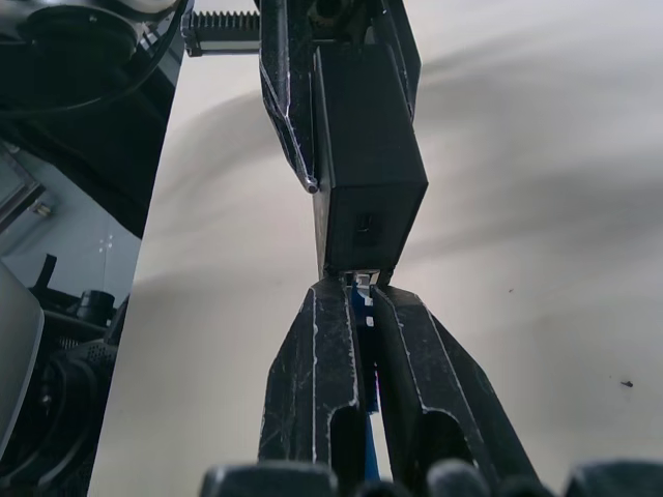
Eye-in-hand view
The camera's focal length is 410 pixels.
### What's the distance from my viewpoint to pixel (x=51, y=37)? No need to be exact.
23 cm

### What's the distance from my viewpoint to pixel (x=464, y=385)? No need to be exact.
6 cm

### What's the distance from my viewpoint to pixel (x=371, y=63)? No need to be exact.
9 cm

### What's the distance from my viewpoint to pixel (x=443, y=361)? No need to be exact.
7 cm

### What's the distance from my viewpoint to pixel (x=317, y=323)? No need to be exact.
7 cm

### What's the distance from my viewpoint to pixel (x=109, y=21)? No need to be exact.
23 cm

